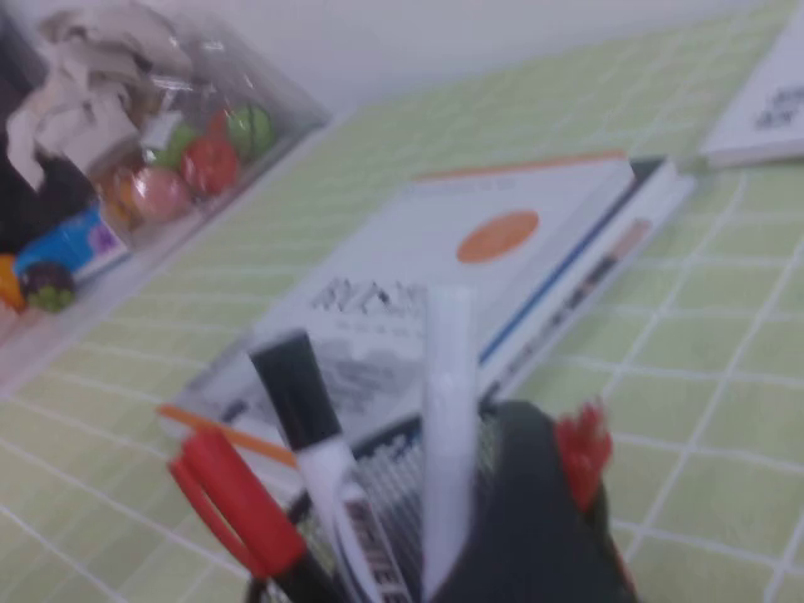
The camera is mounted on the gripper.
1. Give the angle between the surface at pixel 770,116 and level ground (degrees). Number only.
0
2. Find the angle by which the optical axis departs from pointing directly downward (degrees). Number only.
64
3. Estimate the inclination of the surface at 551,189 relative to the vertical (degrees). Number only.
89
